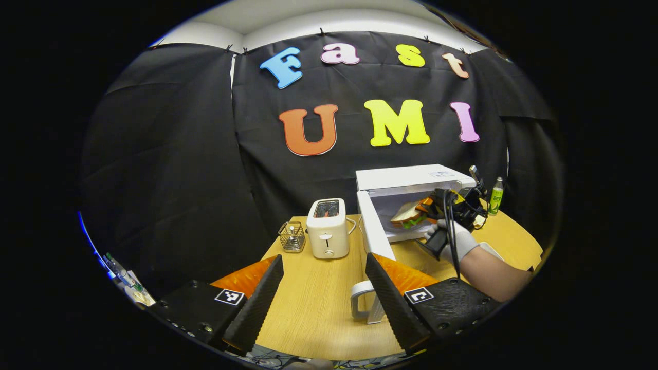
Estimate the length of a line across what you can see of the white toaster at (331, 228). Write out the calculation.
Real span ~ 11.6 cm
Edge pixels: (307, 231), (346, 227)
Span in the image = sqrt((346 - 307)**2 + (231 - 227)**2) = 39 px
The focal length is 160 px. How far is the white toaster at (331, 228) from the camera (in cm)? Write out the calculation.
Distance from the camera = focal length * real span / span in the image = 160 * 11.6 / 39 = 47.6 cm
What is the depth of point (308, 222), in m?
0.473
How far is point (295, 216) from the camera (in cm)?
92.8
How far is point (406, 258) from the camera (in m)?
0.436
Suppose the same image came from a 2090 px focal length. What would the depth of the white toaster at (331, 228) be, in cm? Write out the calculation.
Distance from the camera = focal length * real span / span in the image = 2090 * 11.6 / 39 = 621.6 cm
